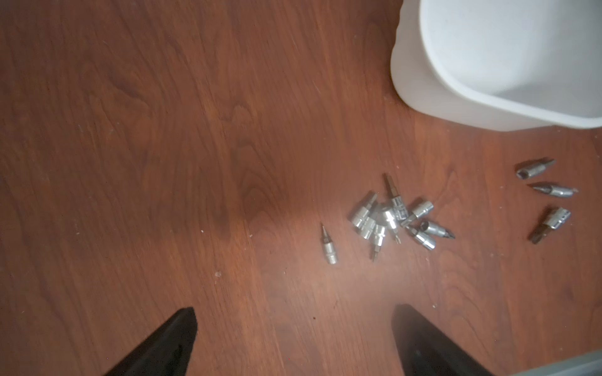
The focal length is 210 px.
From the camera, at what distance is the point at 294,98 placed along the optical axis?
19.2 centimetres

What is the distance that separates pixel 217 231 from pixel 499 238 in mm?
273

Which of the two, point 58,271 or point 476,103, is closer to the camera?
point 476,103

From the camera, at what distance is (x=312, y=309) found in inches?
7.96

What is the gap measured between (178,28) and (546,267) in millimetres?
410

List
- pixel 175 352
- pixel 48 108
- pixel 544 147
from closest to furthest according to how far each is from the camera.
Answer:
1. pixel 175 352
2. pixel 48 108
3. pixel 544 147

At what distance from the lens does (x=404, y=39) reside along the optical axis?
156mm

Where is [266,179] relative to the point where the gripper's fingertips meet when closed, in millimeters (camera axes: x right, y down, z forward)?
(-29, -61, 99)

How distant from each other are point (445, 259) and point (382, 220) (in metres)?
0.076

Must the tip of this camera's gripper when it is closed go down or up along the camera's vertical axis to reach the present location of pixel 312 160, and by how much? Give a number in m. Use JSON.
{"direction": "up", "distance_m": 0.077}

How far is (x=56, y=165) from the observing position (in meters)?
0.186

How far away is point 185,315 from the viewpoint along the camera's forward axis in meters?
0.083

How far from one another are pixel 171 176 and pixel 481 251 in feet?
0.993

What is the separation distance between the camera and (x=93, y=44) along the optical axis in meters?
0.182

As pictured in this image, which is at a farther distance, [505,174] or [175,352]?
[505,174]

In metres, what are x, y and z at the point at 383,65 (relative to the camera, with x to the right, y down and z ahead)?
(0.079, -0.109, 0.194)

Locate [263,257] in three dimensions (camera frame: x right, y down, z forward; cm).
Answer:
(-3.2, 5.8, 19.8)

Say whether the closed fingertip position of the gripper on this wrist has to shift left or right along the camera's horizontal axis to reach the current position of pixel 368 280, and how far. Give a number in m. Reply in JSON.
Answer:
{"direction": "right", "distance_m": 0.068}

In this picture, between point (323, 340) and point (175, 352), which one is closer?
point (175, 352)

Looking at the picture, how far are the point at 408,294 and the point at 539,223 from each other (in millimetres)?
146

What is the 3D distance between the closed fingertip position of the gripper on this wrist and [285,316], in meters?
0.123

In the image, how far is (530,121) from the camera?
0.144 m

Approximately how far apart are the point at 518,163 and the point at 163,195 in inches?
13.25

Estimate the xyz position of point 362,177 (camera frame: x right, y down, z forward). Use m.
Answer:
(0.061, -0.012, 0.199)

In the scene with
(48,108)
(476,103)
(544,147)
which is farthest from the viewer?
(544,147)

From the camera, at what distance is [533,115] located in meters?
0.130

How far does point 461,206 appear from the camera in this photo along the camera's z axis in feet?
0.670
